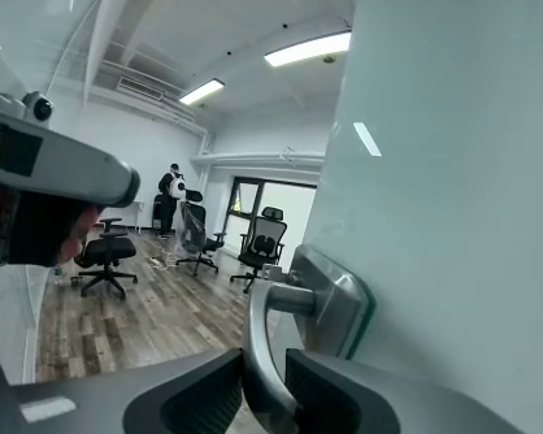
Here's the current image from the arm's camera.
[request] How much further from the camera does point x=140, y=144 appear to be than point x=189, y=246?
Options: 1.17 m | 0.60 m
[reply] 1.17 m
[request] Does the camera see point x=234, y=81 at a greater distance than point x=276, y=252?
Options: No | Yes
[reply] Yes
[request] Find the depth of point x=279, y=114.
Options: 3.60 m | 1.73 m
[reply] 3.60 m
[request] Measure how far point x=234, y=81 and point x=276, y=252 are from each other.
Options: 3.09 m | 1.94 m
[reply] 3.09 m
[request] distance from camera to point x=113, y=254?
Options: 1.51 m | 0.92 m
[reply] 1.51 m
[request] How far back from the lens is point x=198, y=256?
Options: 1.54 m | 2.75 m
[reply] 2.75 m
[request] How far is point x=198, y=256 away from point x=189, y=246?
Options: 0.15 m | 0.08 m | 0.51 m | 0.27 m
[reply] 0.27 m
